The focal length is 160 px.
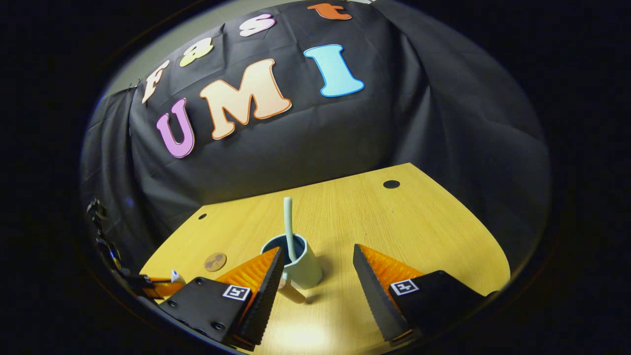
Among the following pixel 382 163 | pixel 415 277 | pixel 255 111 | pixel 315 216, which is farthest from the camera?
pixel 382 163

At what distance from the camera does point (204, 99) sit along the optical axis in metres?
0.450

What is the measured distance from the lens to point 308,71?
1.482 ft

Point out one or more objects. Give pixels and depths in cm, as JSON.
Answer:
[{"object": "toothbrush", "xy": [289, 227], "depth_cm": 22.6}, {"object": "cup", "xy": [298, 264], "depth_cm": 18.8}, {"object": "coaster", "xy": [215, 262], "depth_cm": 31.2}]

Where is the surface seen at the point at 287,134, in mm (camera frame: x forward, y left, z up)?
(554, 108, 199)

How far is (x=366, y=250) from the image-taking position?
127 mm

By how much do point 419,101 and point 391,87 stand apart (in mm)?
156

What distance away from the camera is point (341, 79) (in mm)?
463

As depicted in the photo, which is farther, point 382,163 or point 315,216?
point 382,163

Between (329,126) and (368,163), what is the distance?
226 mm

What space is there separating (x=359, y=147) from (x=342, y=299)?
54.8 centimetres

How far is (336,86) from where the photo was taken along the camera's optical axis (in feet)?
1.560

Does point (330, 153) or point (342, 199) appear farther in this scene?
point (330, 153)

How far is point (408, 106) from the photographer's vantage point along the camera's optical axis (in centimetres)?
50.7

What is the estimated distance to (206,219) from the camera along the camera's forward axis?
0.590m

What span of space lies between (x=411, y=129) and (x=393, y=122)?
3.95 inches

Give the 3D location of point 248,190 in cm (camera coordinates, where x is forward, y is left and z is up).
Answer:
(66.9, 30.7, -4.5)

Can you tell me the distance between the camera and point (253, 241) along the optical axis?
384mm
